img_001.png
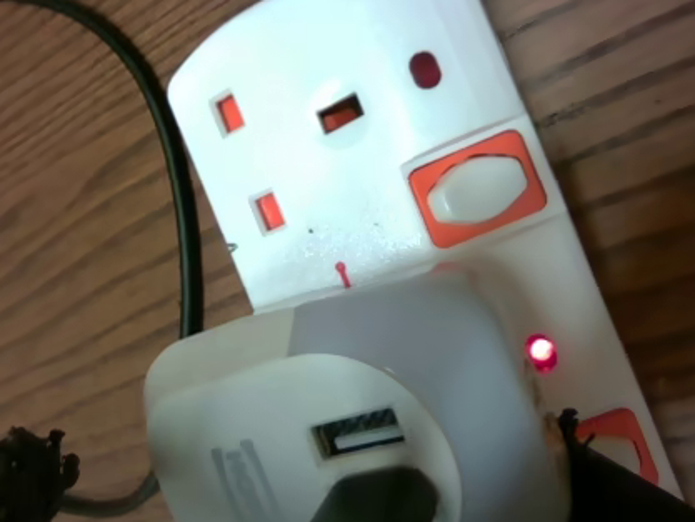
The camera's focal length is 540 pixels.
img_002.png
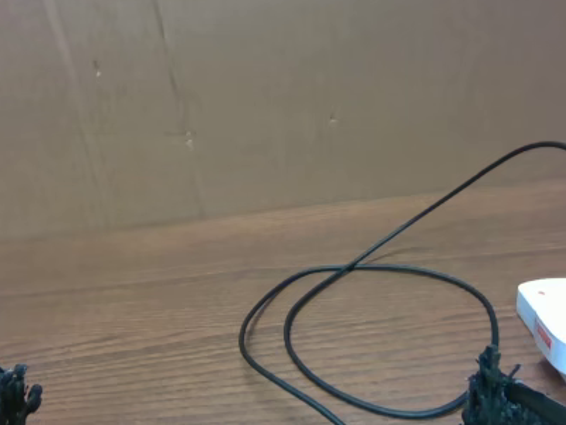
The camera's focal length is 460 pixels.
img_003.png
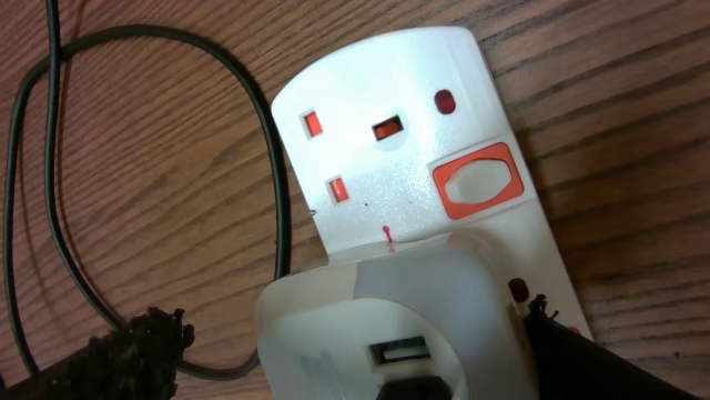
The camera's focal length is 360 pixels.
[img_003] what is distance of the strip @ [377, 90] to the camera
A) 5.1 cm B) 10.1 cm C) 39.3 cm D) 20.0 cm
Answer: B
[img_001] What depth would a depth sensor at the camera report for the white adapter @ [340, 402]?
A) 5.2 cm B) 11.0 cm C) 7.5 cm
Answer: C
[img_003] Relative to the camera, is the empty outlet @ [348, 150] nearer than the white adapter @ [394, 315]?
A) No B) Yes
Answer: A
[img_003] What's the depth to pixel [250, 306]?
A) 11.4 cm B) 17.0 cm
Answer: B
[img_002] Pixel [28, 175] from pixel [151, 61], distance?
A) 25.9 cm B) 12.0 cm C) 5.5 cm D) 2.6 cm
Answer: A
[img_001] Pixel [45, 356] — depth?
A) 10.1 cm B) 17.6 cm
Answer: B
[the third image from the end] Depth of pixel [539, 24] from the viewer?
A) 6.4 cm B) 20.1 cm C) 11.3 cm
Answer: C
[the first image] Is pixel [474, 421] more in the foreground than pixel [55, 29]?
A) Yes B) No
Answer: A
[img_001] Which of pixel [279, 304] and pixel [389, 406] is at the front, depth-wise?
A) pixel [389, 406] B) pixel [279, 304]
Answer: A
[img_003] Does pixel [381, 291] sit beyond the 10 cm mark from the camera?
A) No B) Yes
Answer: A
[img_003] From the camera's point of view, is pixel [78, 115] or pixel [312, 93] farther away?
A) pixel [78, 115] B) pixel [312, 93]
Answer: A
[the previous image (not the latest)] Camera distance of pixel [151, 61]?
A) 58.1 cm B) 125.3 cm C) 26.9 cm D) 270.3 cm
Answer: A
